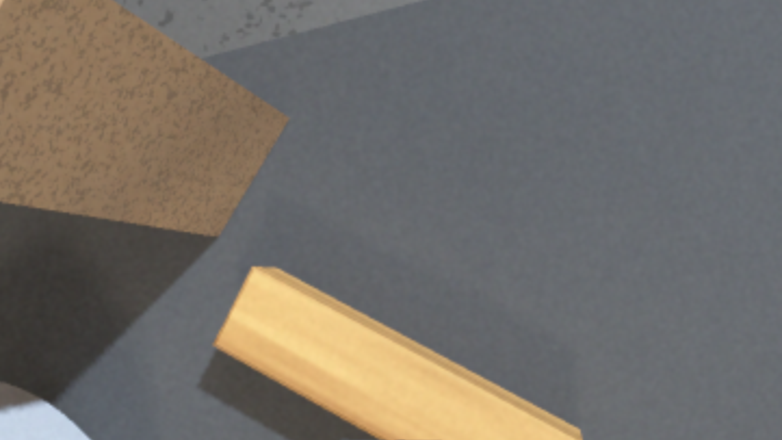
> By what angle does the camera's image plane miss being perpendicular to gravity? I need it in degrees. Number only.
10
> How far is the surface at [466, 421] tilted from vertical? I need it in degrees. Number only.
90
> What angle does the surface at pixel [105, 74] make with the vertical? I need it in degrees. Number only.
0
